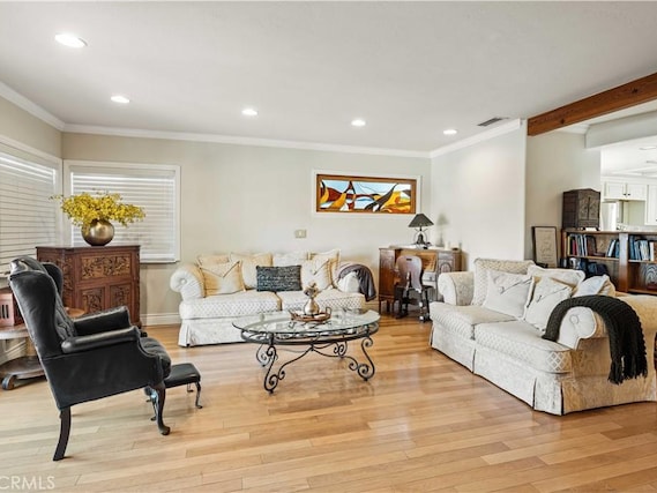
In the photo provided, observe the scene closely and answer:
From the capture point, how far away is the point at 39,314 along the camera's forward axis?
6.84 feet

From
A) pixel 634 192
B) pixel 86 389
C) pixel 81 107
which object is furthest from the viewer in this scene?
pixel 634 192

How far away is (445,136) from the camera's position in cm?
515

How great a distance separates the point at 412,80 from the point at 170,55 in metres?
1.94

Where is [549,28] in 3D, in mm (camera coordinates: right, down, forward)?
(1397, -1382, 2389)

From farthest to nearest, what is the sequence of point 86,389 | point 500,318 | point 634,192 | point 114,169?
point 634,192
point 114,169
point 500,318
point 86,389

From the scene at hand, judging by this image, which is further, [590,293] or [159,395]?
[590,293]

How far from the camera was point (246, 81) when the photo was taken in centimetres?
331

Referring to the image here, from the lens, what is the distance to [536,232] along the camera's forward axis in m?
4.37

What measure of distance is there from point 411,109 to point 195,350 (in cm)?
345

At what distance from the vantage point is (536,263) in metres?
4.32

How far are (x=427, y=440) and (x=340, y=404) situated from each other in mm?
708

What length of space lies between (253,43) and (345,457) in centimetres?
271

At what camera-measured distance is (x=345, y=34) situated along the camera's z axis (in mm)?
2485

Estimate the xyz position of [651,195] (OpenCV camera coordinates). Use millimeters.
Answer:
(6324, -994, 7358)

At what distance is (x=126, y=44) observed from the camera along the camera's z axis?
266 cm

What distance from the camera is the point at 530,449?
2222mm

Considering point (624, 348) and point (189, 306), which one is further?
point (189, 306)

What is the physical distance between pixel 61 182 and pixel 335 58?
3.87 m

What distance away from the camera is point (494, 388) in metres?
3.07

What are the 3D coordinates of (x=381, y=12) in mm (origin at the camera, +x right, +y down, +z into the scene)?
(312, -1376, 2225)

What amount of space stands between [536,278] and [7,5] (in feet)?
14.1

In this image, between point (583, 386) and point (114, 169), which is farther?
point (114, 169)
